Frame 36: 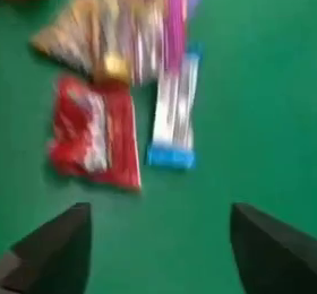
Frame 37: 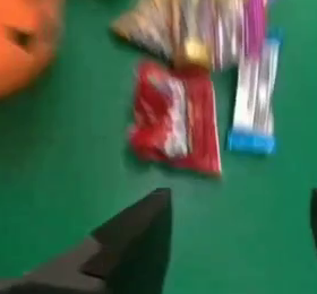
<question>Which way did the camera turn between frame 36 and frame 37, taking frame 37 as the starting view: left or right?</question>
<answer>right</answer>
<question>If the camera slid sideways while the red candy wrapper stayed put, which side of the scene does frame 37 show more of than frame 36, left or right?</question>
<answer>left</answer>
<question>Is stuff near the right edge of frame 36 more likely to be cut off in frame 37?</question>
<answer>yes</answer>
